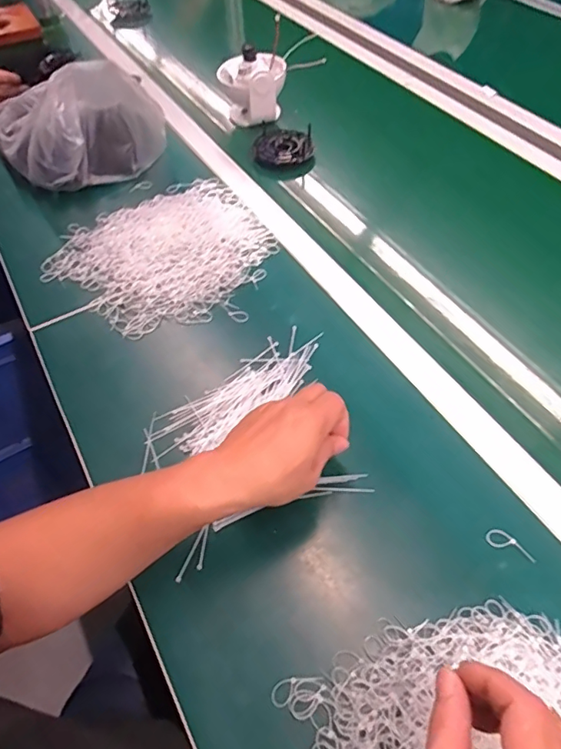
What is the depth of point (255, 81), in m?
0.824
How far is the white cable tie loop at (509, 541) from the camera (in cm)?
45.1
